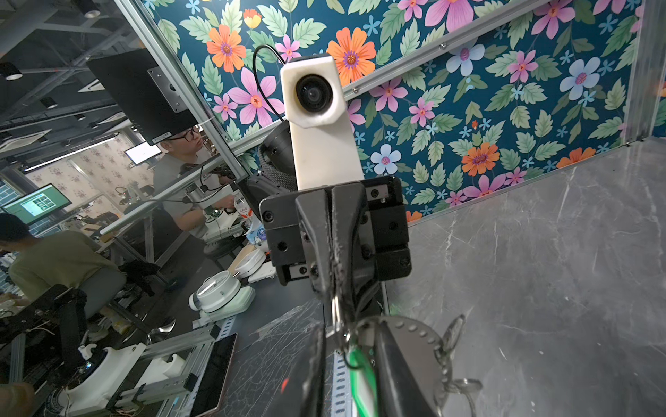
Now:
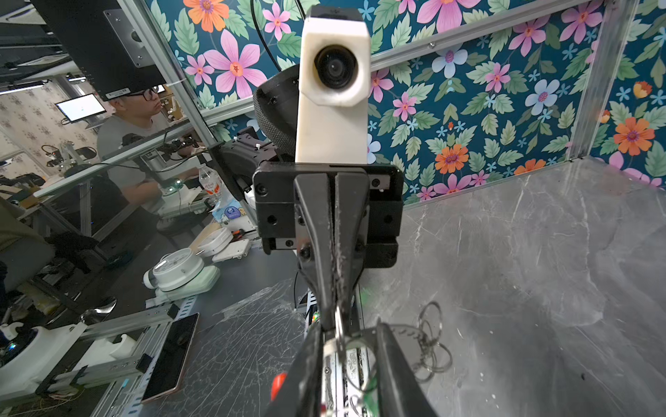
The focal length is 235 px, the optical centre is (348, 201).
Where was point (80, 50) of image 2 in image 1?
[130, 105]
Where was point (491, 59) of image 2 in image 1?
[513, 48]
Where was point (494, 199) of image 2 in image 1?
[533, 198]
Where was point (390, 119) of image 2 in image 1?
[408, 126]
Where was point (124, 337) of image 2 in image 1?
[175, 356]
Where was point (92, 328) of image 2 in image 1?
[150, 348]
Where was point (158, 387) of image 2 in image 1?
[203, 406]
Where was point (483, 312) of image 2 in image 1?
[530, 329]
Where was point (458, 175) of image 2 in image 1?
[490, 176]
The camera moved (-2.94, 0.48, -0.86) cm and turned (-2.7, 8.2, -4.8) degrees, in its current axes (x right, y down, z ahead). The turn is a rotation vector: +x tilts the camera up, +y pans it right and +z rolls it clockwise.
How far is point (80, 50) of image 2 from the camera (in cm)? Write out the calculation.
Same point in image 1: (130, 105)
Lens distortion: small, but non-square pixels can throw off triangulation
Depth ≈ 52.1 cm
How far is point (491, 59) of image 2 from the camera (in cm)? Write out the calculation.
Same point in image 1: (513, 48)
Lens distortion: small, but non-square pixels can throw off triangulation
Depth ≈ 58.9 cm
